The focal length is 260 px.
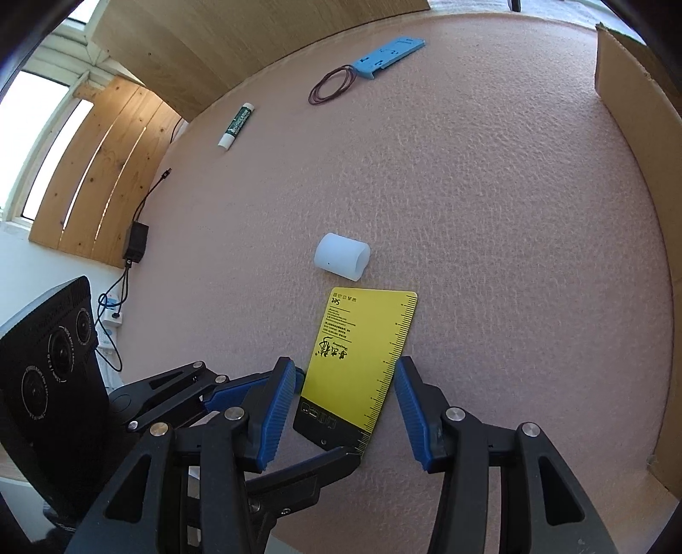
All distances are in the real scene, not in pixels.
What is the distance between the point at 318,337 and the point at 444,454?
0.100 meters

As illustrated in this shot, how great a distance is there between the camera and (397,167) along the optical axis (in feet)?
0.478

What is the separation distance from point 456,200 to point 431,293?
52mm

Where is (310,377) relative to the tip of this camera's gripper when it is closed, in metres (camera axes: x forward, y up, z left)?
(0.017, -0.011, 0.020)

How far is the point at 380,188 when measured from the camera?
0.149 m

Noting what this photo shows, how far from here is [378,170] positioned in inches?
5.98

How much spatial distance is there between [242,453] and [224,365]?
14.3cm

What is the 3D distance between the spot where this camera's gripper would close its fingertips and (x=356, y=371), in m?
0.009

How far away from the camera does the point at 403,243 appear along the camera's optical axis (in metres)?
0.136

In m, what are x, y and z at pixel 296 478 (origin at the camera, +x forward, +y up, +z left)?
(0.082, -0.070, 0.018)

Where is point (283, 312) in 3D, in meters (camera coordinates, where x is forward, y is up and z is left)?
(0.168, -0.011, 0.039)

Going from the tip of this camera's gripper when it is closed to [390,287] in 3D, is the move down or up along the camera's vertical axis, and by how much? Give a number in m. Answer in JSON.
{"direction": "up", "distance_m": 0.040}

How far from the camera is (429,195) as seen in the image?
13.3 cm

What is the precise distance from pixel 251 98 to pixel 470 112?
31.7 centimetres

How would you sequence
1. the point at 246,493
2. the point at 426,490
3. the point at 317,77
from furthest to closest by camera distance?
the point at 317,77 → the point at 426,490 → the point at 246,493

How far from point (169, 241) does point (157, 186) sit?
9.94 inches

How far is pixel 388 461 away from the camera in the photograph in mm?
116

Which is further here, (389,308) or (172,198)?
(172,198)

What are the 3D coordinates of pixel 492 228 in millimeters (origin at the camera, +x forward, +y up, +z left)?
(112, 33, -75)

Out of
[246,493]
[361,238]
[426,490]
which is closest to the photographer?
[246,493]

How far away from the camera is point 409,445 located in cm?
11.3

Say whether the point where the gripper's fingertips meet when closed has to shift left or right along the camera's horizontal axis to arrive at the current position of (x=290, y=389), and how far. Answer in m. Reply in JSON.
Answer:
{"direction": "left", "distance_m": 0.024}

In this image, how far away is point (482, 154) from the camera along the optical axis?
0.391ft

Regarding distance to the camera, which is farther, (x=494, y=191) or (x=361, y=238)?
(x=361, y=238)

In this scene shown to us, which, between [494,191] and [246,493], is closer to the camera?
[246,493]

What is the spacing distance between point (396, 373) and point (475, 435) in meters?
0.054

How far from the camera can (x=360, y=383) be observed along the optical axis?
13.2 cm
